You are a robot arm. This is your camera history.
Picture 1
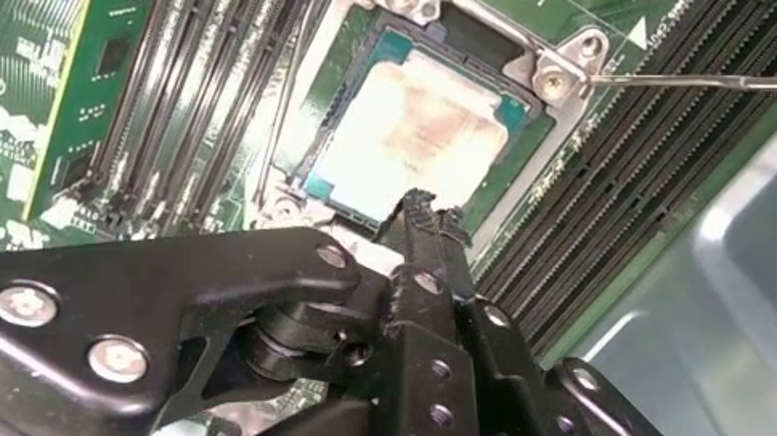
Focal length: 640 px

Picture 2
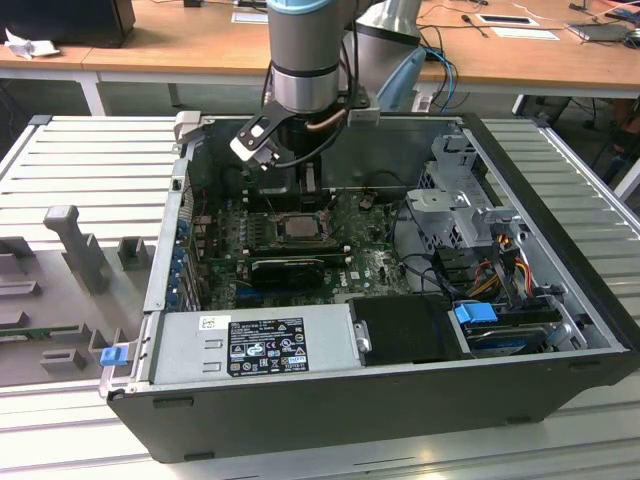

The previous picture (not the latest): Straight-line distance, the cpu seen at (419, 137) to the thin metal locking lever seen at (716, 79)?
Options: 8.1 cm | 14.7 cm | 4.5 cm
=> 8.1 cm
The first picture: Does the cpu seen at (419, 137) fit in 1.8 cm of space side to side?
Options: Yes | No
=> No
